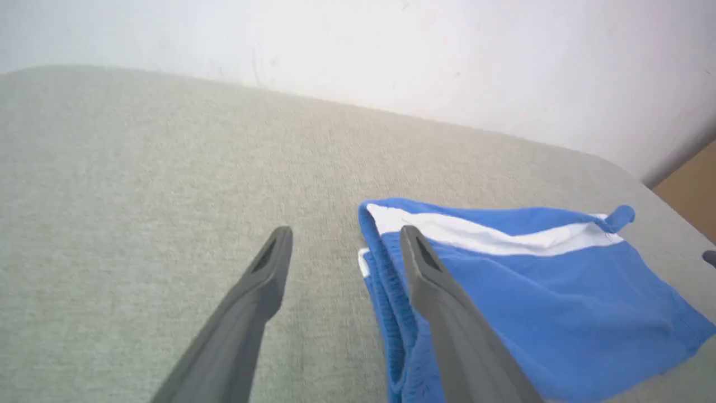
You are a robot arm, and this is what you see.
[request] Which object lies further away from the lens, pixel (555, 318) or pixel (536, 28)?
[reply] pixel (536, 28)
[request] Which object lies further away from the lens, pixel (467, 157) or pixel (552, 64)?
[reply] pixel (552, 64)
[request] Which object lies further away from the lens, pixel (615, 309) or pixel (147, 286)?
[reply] pixel (615, 309)
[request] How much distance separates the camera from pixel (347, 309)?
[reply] approximately 17.4 cm
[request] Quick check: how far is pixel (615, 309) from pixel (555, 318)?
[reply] approximately 6.4 cm
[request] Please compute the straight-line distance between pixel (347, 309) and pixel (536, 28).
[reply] approximately 61.9 cm
